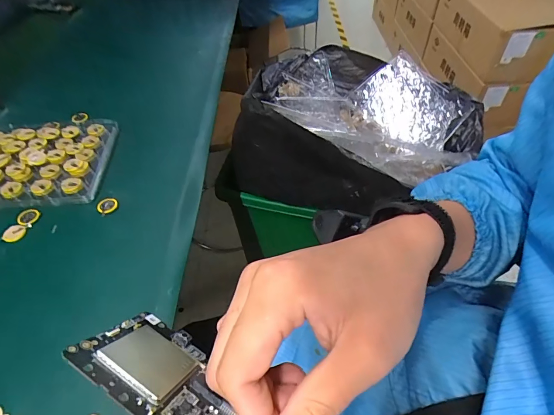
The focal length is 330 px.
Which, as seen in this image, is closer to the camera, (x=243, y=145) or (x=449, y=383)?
(x=449, y=383)

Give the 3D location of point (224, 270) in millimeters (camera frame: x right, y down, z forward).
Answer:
(-180, 215, 1138)

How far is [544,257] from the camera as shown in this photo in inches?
9.77

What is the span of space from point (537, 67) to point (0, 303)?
1679 mm

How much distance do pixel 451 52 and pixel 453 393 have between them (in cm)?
182.4

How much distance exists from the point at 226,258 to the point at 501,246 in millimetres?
961

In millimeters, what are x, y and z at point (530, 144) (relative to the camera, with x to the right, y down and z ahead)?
(215, -53, 282)

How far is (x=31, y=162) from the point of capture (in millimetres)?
372

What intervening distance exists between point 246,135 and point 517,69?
1.327 meters

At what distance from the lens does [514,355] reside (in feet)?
0.815

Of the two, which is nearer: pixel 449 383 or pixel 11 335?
pixel 11 335

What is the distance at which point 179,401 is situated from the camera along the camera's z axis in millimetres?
161

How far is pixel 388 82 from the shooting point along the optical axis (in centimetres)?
70.6

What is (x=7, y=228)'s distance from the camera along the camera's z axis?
32.9cm

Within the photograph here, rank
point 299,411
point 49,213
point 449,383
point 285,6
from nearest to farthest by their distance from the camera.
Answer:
point 299,411 → point 449,383 → point 49,213 → point 285,6

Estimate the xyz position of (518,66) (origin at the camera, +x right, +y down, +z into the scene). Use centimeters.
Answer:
(92.3, -54.1, 126.9)

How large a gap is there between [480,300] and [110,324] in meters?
0.370

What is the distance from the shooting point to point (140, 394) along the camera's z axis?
153 mm

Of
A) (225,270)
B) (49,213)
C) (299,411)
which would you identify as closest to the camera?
(299,411)

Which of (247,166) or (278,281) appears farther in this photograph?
(247,166)

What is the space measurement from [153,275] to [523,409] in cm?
30.3

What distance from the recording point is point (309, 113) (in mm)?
674

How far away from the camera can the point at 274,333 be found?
148 mm
